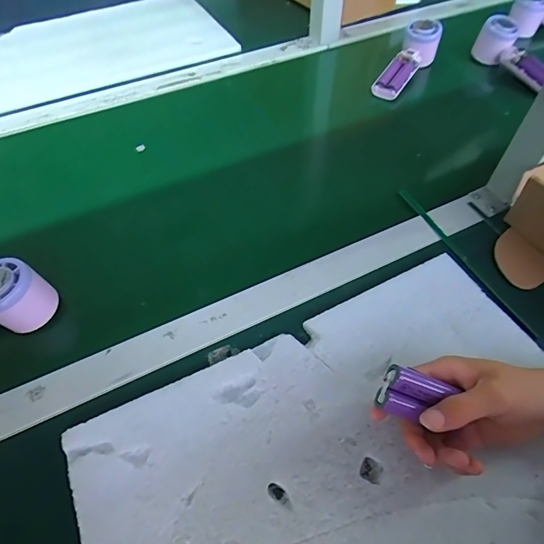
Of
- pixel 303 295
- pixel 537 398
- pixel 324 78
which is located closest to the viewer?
pixel 537 398

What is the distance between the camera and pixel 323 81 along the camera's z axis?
75.1cm

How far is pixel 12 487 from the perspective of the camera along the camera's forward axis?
0.306 meters

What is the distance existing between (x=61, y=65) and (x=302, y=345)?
650 millimetres

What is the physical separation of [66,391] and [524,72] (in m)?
0.769

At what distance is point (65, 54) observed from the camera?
2.272ft

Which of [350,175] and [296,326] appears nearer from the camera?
[296,326]

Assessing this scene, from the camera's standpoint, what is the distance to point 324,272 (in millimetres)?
427

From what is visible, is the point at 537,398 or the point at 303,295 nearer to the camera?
the point at 537,398

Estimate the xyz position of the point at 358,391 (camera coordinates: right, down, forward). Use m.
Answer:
(0.075, 0.104, 0.346)

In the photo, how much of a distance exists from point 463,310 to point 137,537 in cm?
33.8

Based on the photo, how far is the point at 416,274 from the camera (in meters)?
0.412

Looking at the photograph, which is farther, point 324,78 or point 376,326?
point 324,78

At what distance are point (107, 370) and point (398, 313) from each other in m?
0.280

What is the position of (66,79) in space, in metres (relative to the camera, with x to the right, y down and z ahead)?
(-0.343, -0.321, 0.665)

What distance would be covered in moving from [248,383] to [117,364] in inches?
4.89

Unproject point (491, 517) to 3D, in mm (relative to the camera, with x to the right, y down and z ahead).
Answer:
(159, 179, 290)

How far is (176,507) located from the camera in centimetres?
29.6

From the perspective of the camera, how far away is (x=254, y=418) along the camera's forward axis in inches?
13.20

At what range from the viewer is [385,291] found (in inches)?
15.97

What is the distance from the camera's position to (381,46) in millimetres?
758

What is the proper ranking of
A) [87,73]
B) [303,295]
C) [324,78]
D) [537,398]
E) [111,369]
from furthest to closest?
[324,78], [87,73], [303,295], [111,369], [537,398]

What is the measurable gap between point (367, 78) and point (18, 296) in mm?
790
